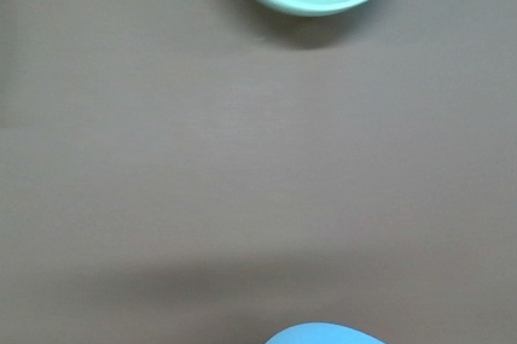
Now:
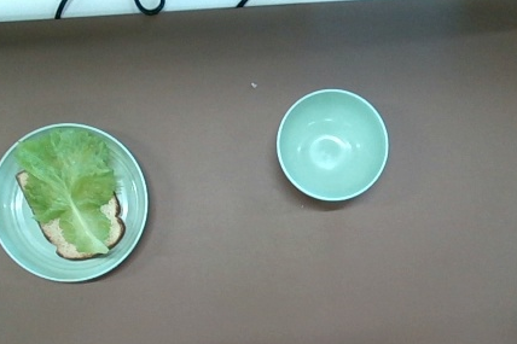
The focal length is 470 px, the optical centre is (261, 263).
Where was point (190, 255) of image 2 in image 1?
[51, 126]
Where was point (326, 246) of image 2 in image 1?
[302, 112]
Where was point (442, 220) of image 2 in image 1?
[510, 66]
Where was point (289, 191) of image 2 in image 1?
[234, 3]
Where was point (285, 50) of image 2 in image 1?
out of view
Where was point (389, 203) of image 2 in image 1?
[418, 32]
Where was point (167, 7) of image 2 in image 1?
out of view
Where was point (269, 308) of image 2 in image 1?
[201, 223]
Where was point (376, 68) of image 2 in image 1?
out of view
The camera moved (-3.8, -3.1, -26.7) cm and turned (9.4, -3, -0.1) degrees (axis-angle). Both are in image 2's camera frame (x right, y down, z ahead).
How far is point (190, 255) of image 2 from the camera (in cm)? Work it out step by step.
Match in image 1: (51, 126)
Lens distortion: small
Corrected for the turn = (51, 126) rotated by (-9.4, 3, 0.1) degrees = (86, 208)
Parallax in x = 86 - 190 = -104 px
Pixels from centre = 86 - 261 = -175 px
Depth = (focal length · move right - pixels from centre · move ahead) / parallax = (470 · (-3.8) - (-175) · (-26.7)) / (-104) = (-1786 - 4672.5) / (-104) = -6458.5 / (-104) = 62.1 cm
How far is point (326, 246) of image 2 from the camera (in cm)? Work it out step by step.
Match in image 1: (302, 112)
Lens distortion: small
Corrected for the turn = (302, 112) rotated by (-9.4, 3, 0.1) degrees = (325, 193)
Parallax in y = 193 - 246 = -53 px
Pixels from centre = 193 - 263 = -70 px
Depth = (focal length · move down - pixels from centre · move ahead) / parallax = (470 · (-3.1) - (-70) · (-26.7)) / (-53) = (-1457 - 1869) / (-53) = -3326 / (-53) = 62.8 cm
